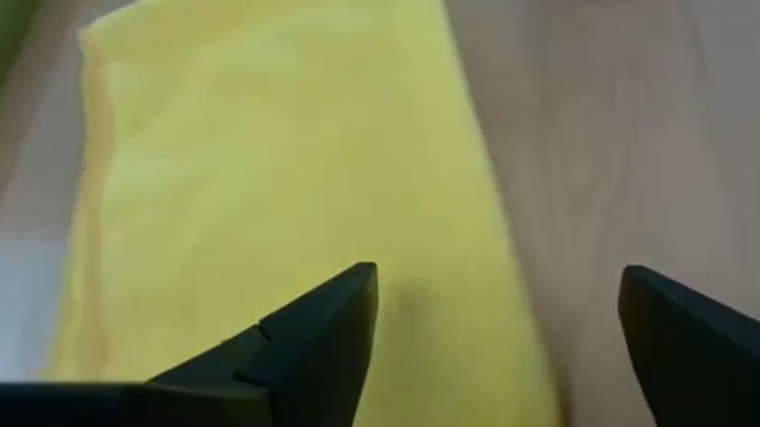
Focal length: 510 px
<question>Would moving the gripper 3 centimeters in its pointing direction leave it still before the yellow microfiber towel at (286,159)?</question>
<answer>yes</answer>
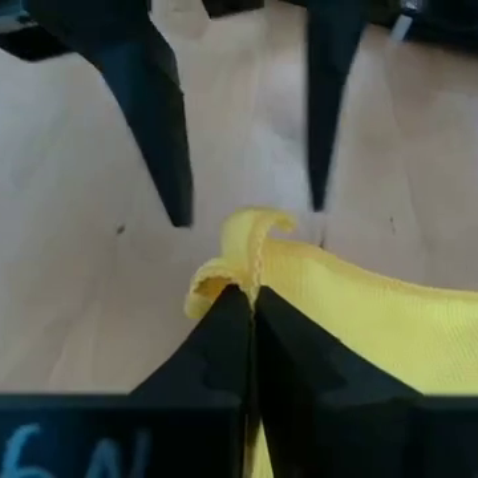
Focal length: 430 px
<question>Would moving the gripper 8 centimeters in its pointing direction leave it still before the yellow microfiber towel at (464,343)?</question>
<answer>no</answer>
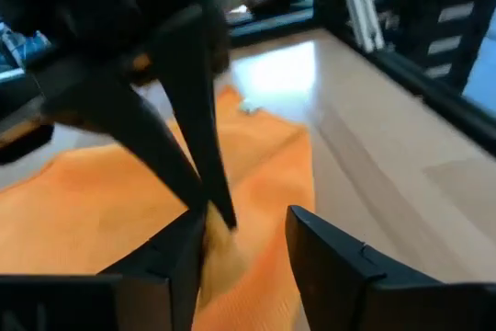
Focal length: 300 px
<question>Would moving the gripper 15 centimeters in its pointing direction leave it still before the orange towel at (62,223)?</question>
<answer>no</answer>
